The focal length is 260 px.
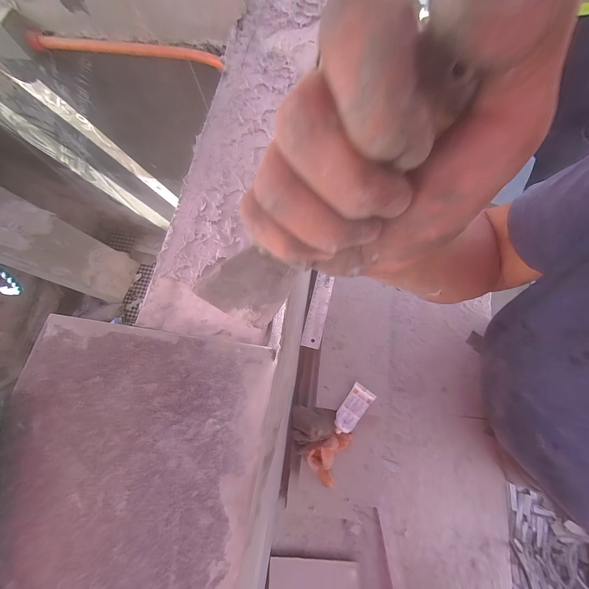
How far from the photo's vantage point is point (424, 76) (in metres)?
0.079

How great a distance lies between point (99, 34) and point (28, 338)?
1.309 meters

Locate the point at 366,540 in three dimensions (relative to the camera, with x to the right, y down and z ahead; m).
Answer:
(0.142, 0.485, 0.518)

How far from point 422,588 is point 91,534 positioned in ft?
2.028

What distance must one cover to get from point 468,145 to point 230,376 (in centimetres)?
20.7

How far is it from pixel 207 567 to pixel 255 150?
38.8cm

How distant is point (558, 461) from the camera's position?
247 mm

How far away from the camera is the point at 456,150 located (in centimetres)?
9.3

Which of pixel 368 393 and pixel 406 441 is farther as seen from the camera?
pixel 406 441

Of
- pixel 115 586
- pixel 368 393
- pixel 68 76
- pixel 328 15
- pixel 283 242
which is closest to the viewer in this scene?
pixel 328 15

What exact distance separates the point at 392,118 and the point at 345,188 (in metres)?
0.022

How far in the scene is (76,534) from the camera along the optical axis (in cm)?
18.7

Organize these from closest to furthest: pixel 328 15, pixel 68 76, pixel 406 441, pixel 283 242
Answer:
1. pixel 328 15
2. pixel 283 242
3. pixel 406 441
4. pixel 68 76

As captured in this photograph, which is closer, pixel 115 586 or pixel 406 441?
pixel 115 586

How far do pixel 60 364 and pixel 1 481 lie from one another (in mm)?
89

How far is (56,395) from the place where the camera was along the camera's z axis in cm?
21.8

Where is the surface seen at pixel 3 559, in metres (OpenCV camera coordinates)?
(-0.205, 0.187, 0.185)

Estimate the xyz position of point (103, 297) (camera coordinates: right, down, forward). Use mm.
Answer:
(-1011, 17, 1387)

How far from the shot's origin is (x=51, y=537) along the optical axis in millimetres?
188

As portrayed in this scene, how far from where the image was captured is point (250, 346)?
0.224 meters

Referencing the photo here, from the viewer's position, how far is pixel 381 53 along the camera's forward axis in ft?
0.217

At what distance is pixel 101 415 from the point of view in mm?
212

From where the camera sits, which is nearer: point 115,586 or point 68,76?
point 115,586
